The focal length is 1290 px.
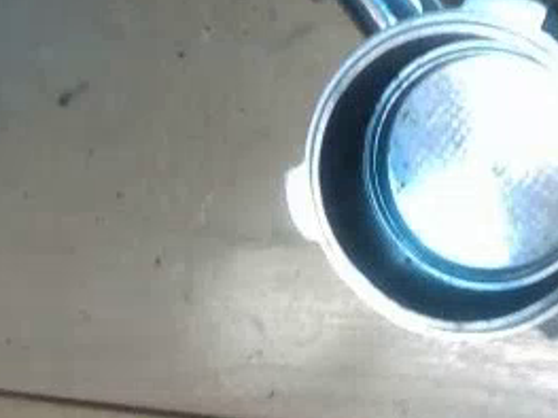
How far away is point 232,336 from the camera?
31.6cm

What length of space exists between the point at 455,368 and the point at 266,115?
0.237ft

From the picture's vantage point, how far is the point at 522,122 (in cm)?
24.5

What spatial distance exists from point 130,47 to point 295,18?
4.8cm

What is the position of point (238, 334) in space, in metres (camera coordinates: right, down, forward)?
(-0.010, 0.031, 0.314)

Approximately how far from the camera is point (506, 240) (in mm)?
251

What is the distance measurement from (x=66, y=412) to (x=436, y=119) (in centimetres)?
14.9

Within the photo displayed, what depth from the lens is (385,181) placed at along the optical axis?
0.257 meters

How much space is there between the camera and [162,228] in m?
0.323

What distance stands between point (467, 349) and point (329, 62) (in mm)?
70

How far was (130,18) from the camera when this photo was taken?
1.047 ft

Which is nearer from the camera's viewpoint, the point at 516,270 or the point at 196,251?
the point at 516,270

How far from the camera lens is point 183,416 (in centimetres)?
32.7

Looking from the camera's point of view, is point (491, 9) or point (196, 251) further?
point (196, 251)

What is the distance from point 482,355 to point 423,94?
63mm

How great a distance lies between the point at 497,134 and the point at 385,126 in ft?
0.071

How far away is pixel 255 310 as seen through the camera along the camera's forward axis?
31.1cm

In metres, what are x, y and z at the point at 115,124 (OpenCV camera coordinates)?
(-0.041, -0.021, 0.326)

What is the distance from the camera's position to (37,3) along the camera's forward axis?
33.5 centimetres

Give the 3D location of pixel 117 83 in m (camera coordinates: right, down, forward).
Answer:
(-0.040, -0.031, 0.324)
